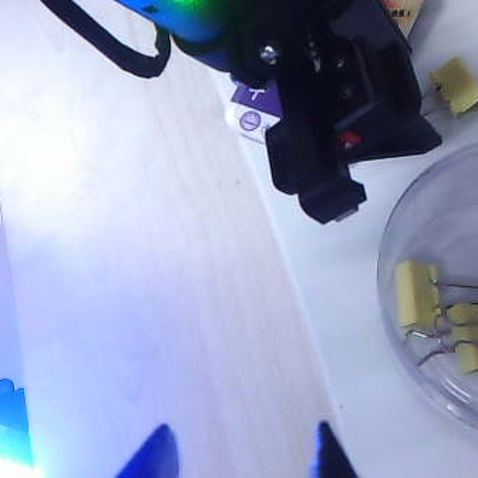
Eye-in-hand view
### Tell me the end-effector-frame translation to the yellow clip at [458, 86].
The hand-frame displacement from the fingertips to the yellow clip at [458, 86] is 0.073 m right, 0.038 m down and 0.218 m forward.

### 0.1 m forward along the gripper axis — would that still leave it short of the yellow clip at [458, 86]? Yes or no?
Yes

